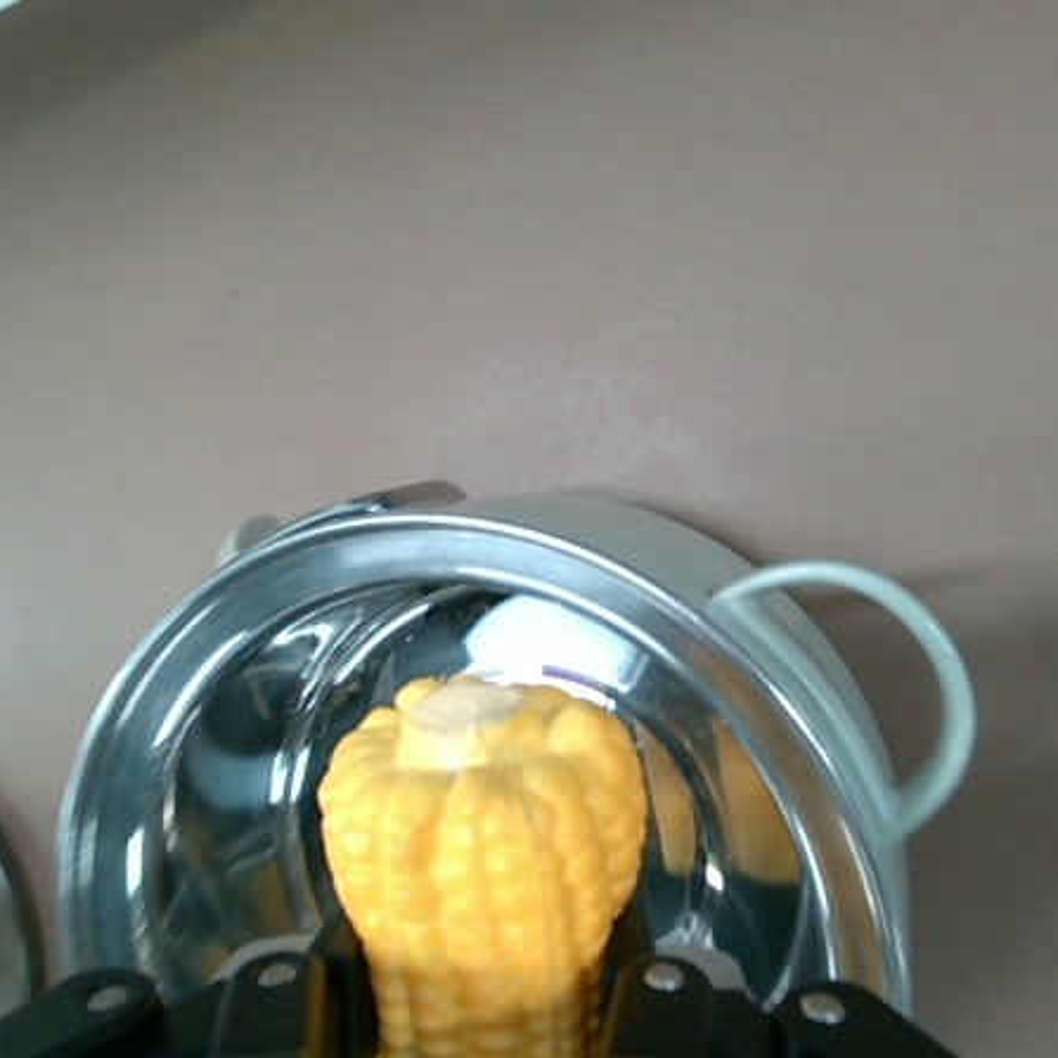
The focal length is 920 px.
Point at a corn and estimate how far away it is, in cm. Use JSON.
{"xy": [479, 803], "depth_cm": 12.0}
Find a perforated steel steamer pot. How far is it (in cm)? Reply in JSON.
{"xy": [190, 853], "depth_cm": 28.5}
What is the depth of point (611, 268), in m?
0.35
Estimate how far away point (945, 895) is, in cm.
32.5
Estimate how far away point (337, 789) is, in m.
0.13
